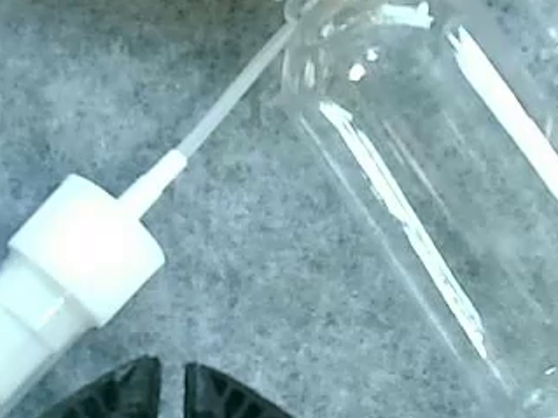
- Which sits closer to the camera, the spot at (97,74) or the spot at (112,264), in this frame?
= spot at (112,264)
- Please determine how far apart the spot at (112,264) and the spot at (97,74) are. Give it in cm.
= 4.4
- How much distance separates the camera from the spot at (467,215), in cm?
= 16.7
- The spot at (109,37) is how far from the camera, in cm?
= 15.3
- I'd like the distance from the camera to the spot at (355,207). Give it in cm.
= 16.0
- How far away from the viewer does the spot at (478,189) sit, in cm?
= 16.9
